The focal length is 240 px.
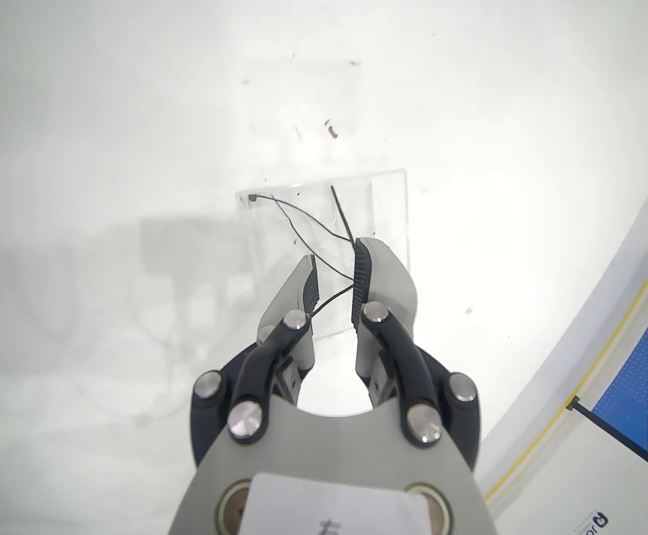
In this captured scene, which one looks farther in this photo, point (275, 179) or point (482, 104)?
point (482, 104)

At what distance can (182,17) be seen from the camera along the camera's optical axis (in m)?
0.11

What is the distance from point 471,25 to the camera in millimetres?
159

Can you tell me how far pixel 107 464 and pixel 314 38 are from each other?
0.34 metres

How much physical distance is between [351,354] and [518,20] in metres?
0.30

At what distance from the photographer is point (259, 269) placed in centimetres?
16.3

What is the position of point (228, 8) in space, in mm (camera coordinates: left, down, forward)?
(54, -136, 118)

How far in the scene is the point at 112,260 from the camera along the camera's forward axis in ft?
0.44

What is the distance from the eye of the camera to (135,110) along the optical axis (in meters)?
0.12

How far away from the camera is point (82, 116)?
0.369 ft

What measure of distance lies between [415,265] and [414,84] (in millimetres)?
132

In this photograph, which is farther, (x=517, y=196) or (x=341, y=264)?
(x=517, y=196)

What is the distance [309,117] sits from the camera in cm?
14.6

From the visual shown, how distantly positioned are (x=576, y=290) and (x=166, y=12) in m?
0.46

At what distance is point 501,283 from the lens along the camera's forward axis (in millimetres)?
236

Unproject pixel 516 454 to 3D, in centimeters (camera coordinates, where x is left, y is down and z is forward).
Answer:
(-163.5, 170.0, 192.9)

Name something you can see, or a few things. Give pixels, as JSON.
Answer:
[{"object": "black zip tie", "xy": [342, 216]}, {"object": "clear plate", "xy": [389, 201]}]

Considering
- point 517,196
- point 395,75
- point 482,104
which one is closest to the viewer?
point 395,75
